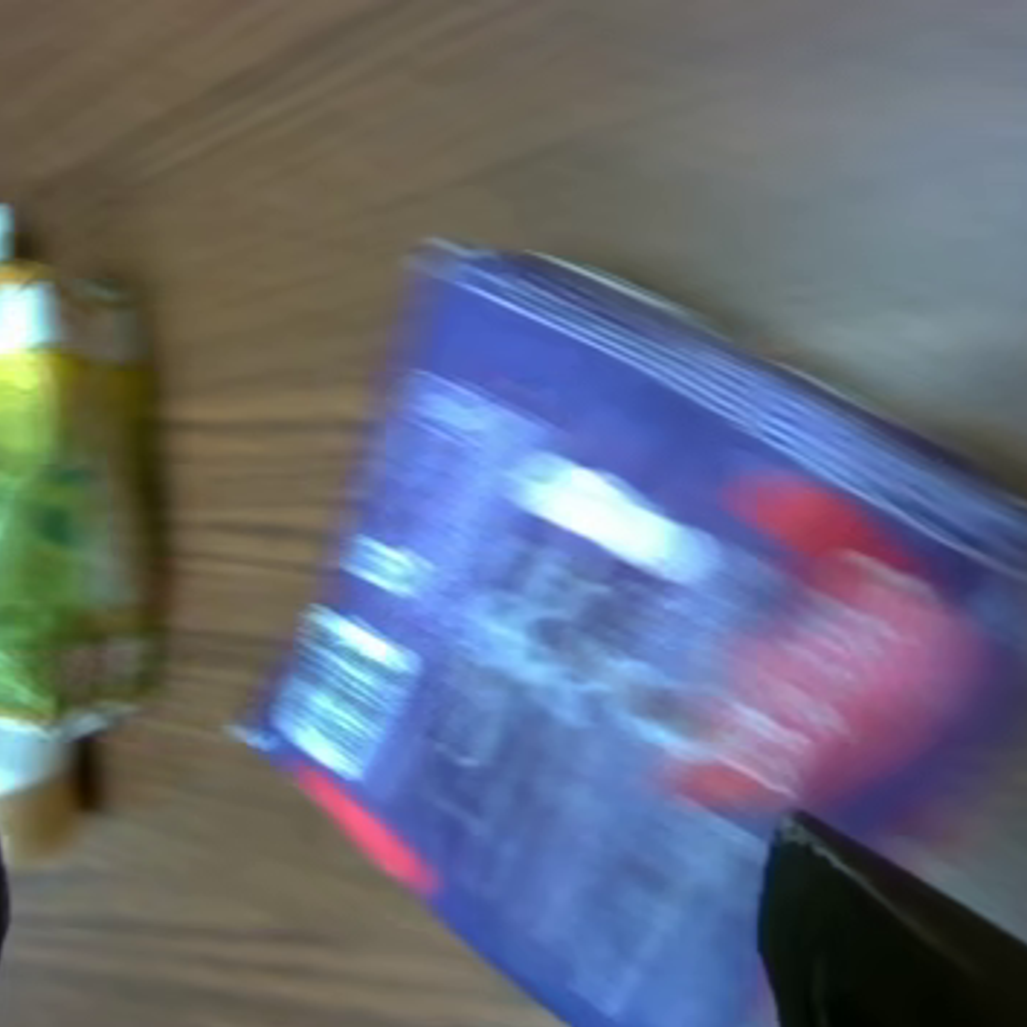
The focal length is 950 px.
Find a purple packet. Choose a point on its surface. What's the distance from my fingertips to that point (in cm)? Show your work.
Where the fingertips would meet: at (375, 864), depth ~ 9.5 cm
Purple packet: at (686, 619), depth ~ 15.7 cm
Ahead = object depth - fingertip depth = 15.7 - 9.5 = 6.2 cm
Right of the fingertips ~ 5.2 cm
Down from the fingertips ~ -1.8 cm
Distance = sqrt(ahead**2 + right**2 + down**2) = sqrt(6.2**2 + 5.2**2 + (-1.8)**2) = 8.3 cm
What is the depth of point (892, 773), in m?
0.145
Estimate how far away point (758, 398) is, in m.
0.156
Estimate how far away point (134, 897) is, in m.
0.331
